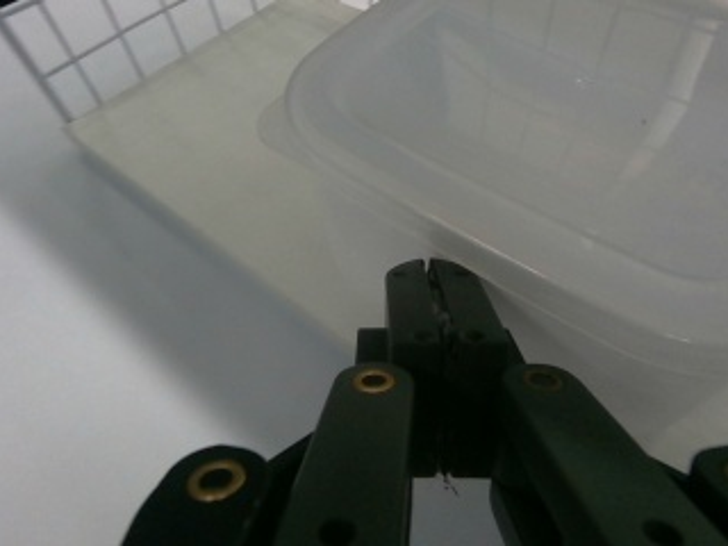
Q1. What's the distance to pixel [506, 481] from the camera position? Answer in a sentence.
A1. Relative to the camera, pixel [506, 481] sits at a depth of 0.072 meters.

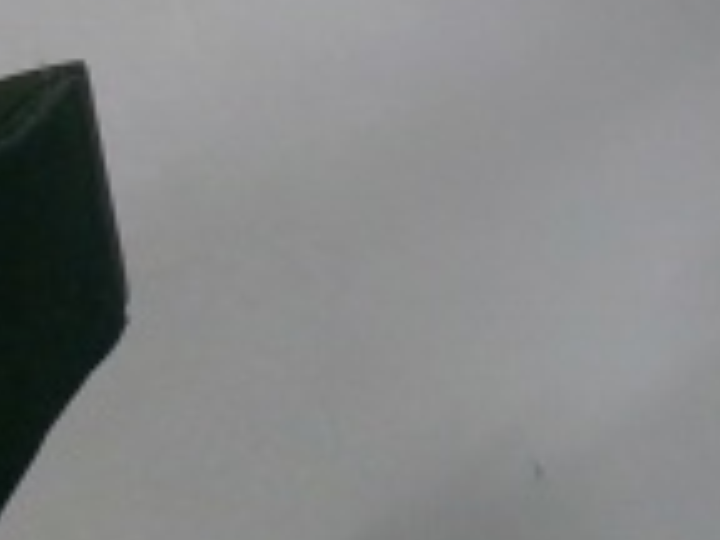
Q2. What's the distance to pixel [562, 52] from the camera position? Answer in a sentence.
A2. Relative to the camera, pixel [562, 52] sits at a depth of 0.190 meters.

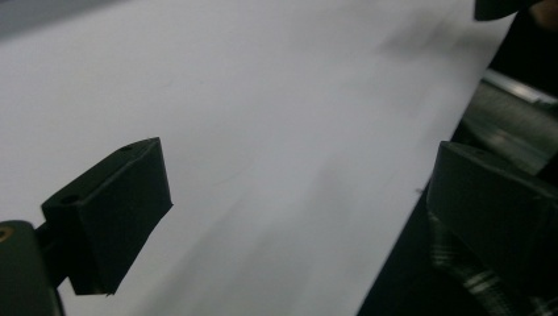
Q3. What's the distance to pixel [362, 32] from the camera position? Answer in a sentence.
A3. Relative to the camera, pixel [362, 32] sits at a depth of 0.245 meters.

